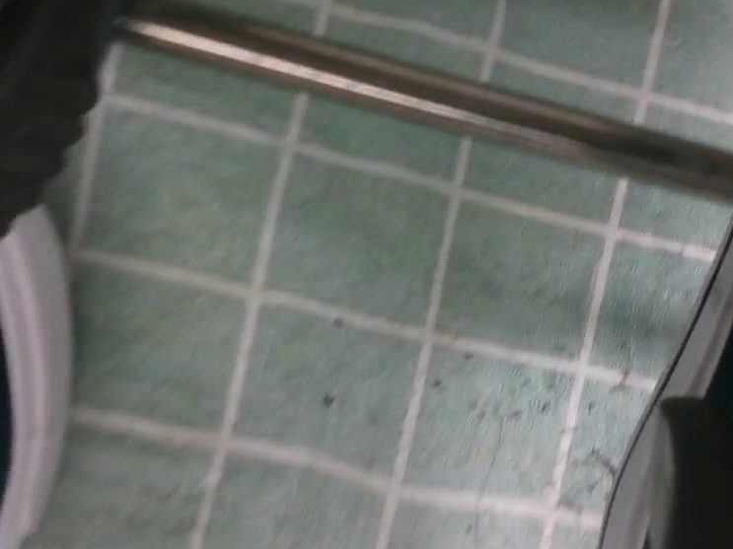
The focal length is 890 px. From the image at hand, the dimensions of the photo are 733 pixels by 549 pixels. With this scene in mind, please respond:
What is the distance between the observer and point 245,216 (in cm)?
24.1

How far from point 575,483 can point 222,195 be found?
0.412 ft

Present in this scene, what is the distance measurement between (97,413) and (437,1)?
0.14 metres

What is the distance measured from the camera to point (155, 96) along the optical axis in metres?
0.24

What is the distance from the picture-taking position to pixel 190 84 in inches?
9.51

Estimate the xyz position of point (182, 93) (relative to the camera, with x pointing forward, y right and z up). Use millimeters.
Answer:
(241, -49, 48)

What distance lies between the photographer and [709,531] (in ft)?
0.27

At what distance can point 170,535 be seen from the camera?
0.24 meters

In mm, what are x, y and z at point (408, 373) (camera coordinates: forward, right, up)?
(245, 12, -27)

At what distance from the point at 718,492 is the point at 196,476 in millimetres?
175

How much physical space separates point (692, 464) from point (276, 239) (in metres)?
0.16

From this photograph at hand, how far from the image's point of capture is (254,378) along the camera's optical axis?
241 mm

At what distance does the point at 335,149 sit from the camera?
0.794 feet

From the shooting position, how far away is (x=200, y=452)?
0.24m

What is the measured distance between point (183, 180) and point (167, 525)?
0.09 metres

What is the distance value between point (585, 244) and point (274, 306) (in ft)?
0.28

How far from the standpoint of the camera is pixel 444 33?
254 millimetres

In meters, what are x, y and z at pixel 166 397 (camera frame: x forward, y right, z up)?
(0.240, -0.052, -0.032)
